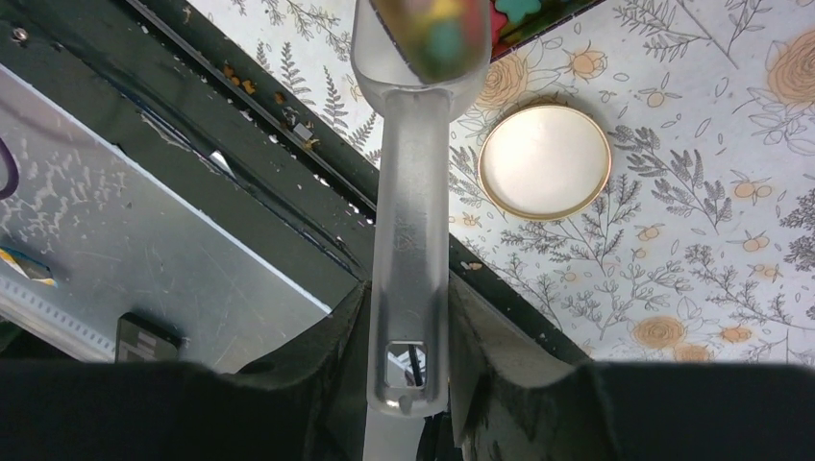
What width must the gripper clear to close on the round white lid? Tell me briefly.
Approximately 8.5 centimeters.
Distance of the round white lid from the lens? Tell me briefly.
About 28.3 centimeters from the camera.
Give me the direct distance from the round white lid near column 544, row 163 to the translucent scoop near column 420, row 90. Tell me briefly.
15.1 centimeters
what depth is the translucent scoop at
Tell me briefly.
About 16.0 centimeters from the camera.
